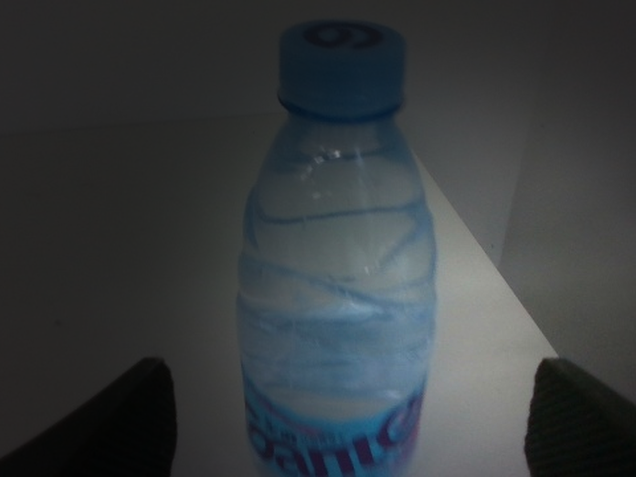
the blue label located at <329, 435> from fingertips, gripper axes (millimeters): left 5, down 51, forward 53
